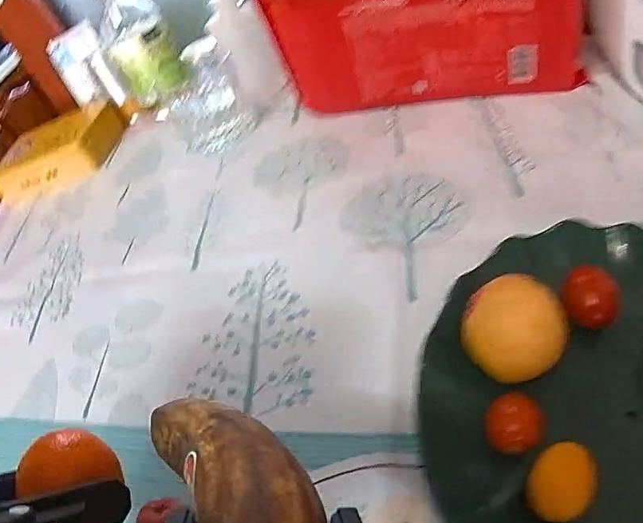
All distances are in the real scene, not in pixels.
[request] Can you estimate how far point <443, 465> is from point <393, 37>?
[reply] Estimated: 13.5 inches.
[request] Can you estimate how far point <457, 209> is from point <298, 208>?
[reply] Estimated: 4.9 inches.
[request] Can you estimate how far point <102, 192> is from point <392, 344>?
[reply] Estimated: 15.0 inches.
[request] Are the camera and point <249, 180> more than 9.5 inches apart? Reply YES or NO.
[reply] YES.
